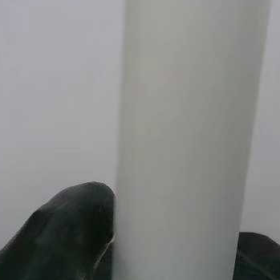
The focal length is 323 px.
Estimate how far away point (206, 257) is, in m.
0.085
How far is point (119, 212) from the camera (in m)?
0.087
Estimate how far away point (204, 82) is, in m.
0.074
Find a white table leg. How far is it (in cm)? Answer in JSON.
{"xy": [183, 181], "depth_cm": 7.8}
